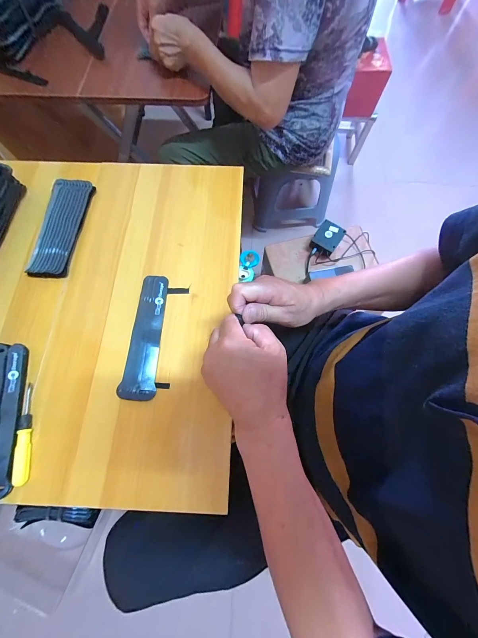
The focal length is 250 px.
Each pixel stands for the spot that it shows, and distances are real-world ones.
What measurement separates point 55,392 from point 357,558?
50.8cm

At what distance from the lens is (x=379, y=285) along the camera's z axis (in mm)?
338

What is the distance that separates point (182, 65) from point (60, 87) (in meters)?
0.392

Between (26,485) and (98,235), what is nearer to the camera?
(26,485)

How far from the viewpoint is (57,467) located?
1.117 ft

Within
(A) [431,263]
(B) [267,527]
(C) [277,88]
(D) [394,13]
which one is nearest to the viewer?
(B) [267,527]

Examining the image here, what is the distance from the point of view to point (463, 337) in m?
0.199

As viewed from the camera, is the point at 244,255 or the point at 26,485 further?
the point at 244,255

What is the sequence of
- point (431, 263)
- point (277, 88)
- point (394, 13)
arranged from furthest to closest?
point (394, 13) > point (277, 88) > point (431, 263)

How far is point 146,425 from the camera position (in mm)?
353

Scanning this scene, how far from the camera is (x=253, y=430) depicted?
0.234 metres

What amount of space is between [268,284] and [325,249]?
0.477m

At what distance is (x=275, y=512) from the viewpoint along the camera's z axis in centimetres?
22.5

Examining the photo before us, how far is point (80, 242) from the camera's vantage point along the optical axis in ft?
1.508

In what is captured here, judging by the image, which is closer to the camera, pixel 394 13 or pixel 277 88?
pixel 277 88

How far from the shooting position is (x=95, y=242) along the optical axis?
0.474 metres

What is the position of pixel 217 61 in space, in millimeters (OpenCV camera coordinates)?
(-41, -491, 476)

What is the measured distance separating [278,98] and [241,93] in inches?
2.74

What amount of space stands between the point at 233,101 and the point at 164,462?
2.121ft

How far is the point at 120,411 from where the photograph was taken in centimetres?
36.3

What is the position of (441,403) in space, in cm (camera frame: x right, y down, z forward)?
(16.0, 6.7, 19.5)

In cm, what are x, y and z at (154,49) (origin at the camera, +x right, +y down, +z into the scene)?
(-17.2, -55.4, 51.4)

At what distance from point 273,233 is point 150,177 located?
64.0 cm
